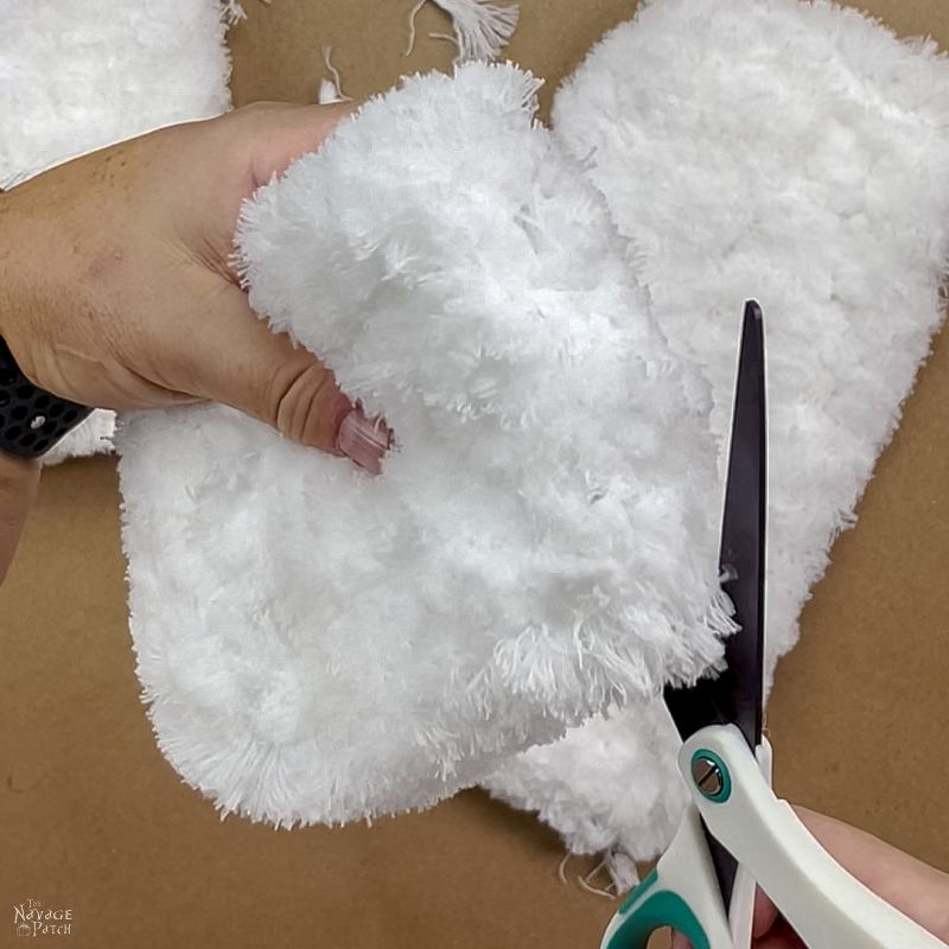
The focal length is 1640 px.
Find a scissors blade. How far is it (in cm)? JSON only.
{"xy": [737, 580], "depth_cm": 41.5}
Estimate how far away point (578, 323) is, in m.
0.399
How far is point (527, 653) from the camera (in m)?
0.392
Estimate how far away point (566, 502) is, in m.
0.392
